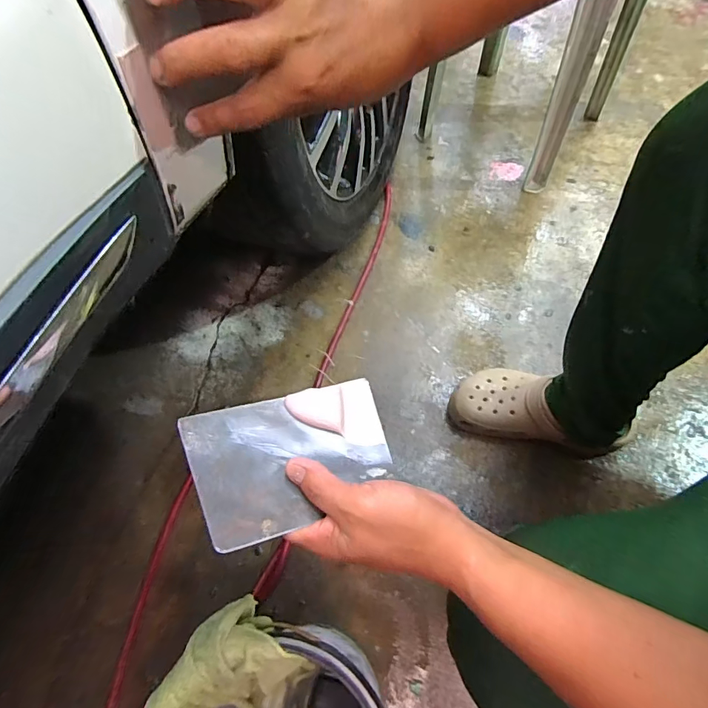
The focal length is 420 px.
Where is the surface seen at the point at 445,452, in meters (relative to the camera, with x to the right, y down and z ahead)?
(0.153, 0.166, 0.682)

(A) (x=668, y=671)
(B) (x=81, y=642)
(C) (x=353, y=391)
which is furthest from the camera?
(B) (x=81, y=642)

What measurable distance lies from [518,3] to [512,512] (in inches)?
24.05

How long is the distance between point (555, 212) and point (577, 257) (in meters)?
0.12

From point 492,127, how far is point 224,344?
830 mm

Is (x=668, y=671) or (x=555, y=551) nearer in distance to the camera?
(x=668, y=671)

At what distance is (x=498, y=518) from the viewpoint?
62.8 centimetres

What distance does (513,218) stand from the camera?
35.19 inches

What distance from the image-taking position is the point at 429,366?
763 mm

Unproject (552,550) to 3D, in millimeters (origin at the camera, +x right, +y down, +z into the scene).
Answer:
(173, 171, 346)

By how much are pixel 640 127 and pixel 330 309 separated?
2.844 ft

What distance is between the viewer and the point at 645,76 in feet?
3.56

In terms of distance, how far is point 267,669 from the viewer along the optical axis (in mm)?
371

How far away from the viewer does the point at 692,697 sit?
0.699ft

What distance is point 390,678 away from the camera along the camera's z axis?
53.9cm

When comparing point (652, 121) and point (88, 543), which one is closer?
point (88, 543)

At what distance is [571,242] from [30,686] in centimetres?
115.5

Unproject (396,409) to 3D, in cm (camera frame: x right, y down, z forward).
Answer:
(7.5, 9.9, 71.9)

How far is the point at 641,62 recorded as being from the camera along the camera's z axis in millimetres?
1121

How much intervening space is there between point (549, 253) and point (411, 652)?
758 millimetres

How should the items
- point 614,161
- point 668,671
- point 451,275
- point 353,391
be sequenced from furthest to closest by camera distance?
point 614,161 → point 451,275 → point 353,391 → point 668,671

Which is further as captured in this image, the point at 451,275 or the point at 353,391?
the point at 451,275

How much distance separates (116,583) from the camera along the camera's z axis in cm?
62.9
